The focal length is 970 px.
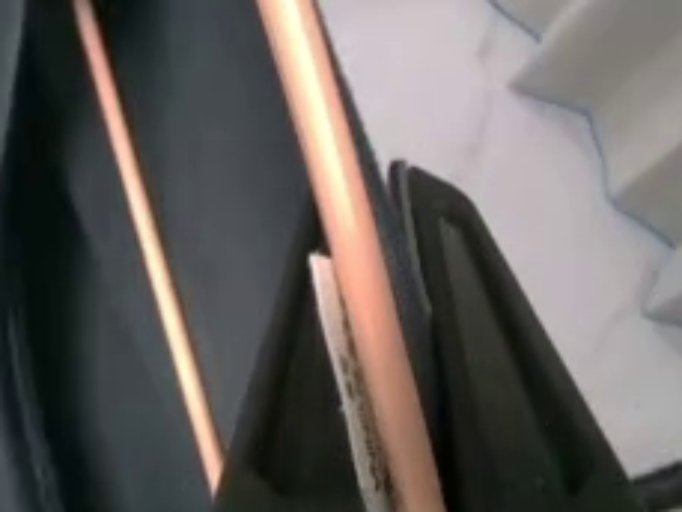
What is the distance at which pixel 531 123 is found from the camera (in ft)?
5.056

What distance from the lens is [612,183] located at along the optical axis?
1519 millimetres

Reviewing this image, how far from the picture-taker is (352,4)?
1508 mm

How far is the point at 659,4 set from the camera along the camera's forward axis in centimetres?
136.0

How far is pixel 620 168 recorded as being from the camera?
1.499 meters

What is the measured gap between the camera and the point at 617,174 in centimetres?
150.5

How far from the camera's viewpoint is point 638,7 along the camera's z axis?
4.515 ft

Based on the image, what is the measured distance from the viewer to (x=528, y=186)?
149.6 cm
